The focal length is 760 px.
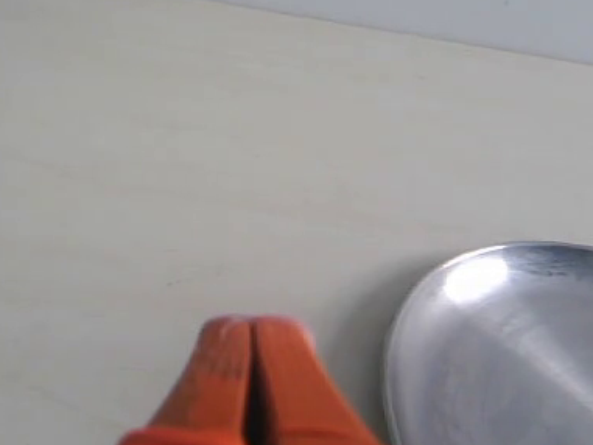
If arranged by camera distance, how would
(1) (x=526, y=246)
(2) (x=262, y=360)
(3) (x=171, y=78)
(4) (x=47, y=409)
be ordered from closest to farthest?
(2) (x=262, y=360) < (4) (x=47, y=409) < (1) (x=526, y=246) < (3) (x=171, y=78)

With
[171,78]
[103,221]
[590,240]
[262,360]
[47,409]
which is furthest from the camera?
[171,78]

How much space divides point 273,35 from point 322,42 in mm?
42

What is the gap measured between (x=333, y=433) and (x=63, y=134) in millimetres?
408

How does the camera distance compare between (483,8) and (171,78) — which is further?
(483,8)

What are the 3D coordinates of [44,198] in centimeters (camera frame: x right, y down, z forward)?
(-13.7, -1.3, 41.1)

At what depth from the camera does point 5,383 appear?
317 millimetres

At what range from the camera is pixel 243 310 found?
14.81 inches

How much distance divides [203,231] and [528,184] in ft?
0.76

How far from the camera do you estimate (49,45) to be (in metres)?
0.54

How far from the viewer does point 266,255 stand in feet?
1.35

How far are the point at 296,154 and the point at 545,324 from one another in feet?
0.59

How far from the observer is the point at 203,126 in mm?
497

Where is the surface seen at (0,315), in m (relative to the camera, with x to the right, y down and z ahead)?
(-0.133, 0.042, 0.343)

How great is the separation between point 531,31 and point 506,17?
0.088ft

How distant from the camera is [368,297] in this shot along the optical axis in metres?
0.40

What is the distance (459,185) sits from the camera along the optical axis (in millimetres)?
503

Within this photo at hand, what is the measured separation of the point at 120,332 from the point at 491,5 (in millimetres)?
464

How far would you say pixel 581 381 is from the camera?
386 mm

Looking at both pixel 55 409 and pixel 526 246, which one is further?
pixel 526 246

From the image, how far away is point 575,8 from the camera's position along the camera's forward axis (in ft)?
2.19

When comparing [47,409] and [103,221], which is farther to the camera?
[103,221]

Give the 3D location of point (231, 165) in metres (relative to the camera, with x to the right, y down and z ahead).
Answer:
(-0.040, -0.035, 0.469)
